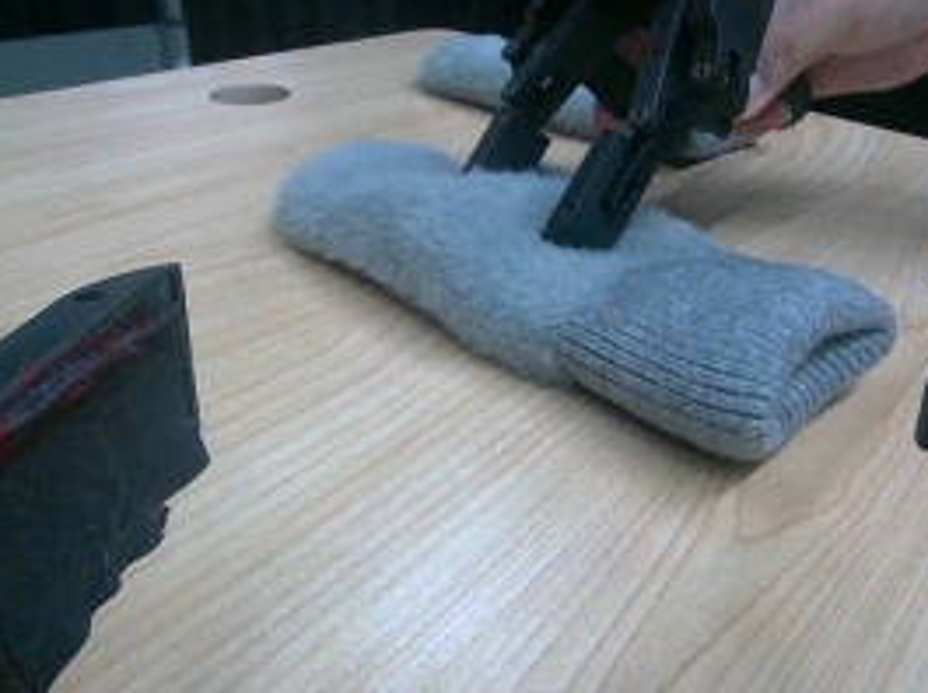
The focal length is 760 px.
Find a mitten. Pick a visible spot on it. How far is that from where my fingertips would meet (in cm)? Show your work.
Where the fingertips would meet: at (551, 324), depth ≈ 11.4 cm
Mitten: at (586, 274), depth ≈ 22.9 cm
Forward = object depth - fingertip depth = 22.9 - 11.4 = 11.5 cm
Right of the fingertips ≈ 2.0 cm
Down from the fingertips ≈ -0.7 cm
Straight-line distance = √(forward² + right² + down²) = √(11.5² + 2.0² + (-0.7)²) = 11.7 cm
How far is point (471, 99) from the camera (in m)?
0.477
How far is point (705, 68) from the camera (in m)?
0.229
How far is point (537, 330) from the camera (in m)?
0.218
